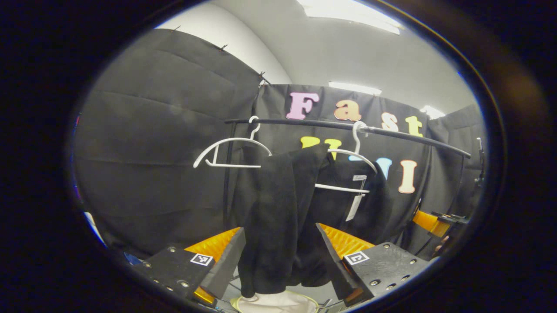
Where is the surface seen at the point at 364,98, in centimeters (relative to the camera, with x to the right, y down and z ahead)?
(85.9, -67.8, 107.8)

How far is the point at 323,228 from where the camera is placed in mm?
132

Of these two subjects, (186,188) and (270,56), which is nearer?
(186,188)

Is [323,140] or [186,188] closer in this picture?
[186,188]

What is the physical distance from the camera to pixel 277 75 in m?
2.623

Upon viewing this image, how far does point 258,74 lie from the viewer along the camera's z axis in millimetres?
1306

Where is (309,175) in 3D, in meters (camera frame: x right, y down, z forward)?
(0.061, 0.040, 0.266)

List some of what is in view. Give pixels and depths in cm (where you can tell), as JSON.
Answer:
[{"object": "bare white hanger", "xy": [239, 139]}, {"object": "black rail", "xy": [391, 133], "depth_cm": 27.9}]

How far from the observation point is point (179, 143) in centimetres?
69.1

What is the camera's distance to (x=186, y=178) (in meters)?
0.748

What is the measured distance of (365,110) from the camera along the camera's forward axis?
1062mm

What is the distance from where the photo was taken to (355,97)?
111.8cm

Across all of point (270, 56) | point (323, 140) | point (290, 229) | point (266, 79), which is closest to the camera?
point (290, 229)

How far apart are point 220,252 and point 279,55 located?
3573 millimetres

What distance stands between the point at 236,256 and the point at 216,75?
1236 mm

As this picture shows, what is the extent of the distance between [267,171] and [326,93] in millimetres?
1329

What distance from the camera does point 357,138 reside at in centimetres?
32.9

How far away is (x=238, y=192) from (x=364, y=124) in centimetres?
108.1
